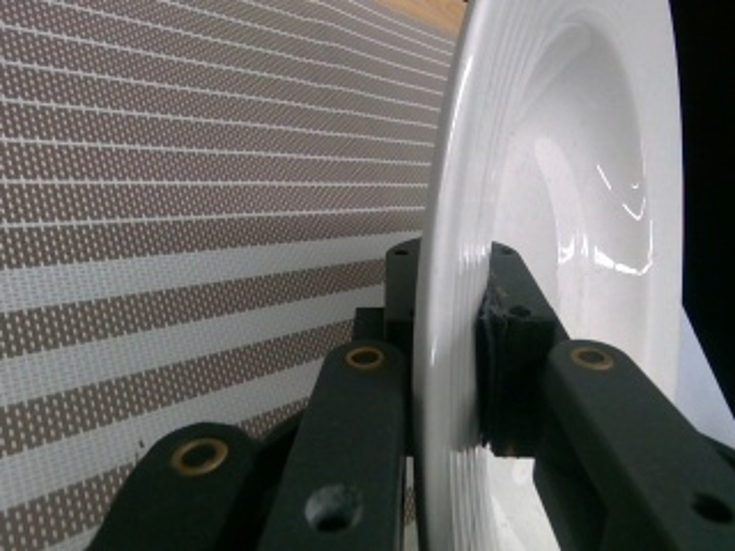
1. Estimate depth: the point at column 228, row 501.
53 millimetres.
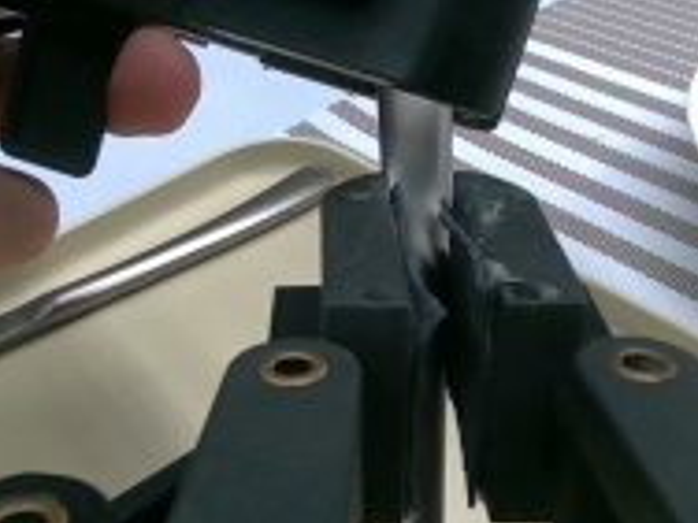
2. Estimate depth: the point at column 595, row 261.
257 millimetres.
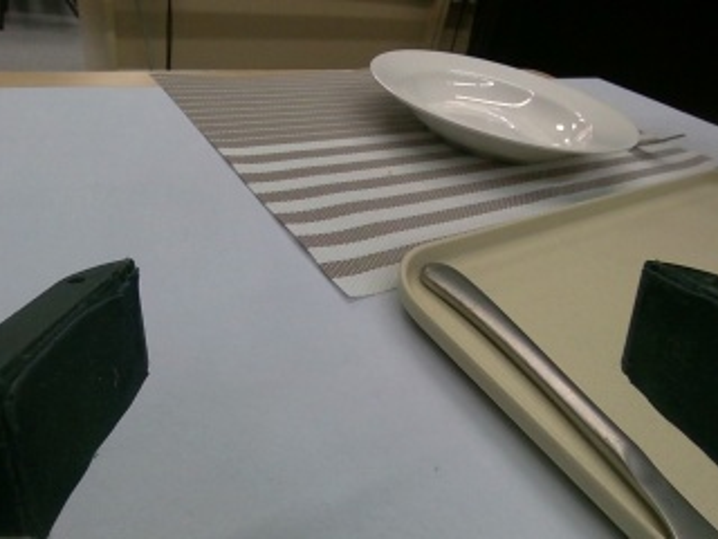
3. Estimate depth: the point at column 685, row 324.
84 millimetres.
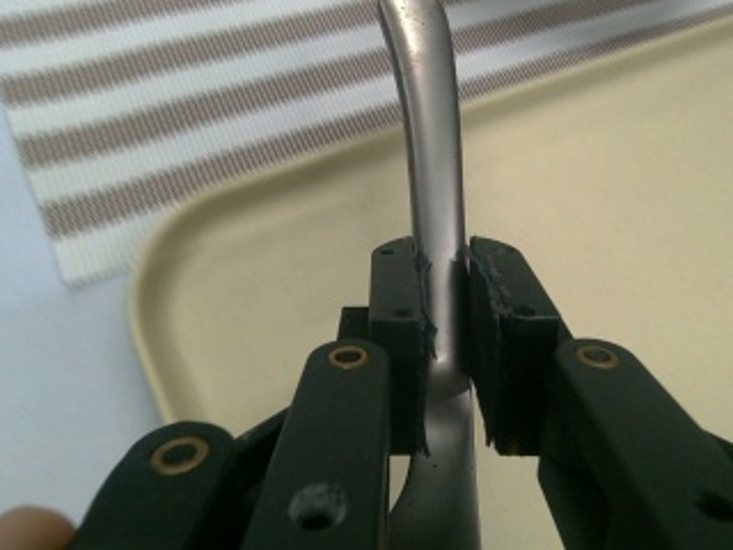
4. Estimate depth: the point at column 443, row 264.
93 millimetres.
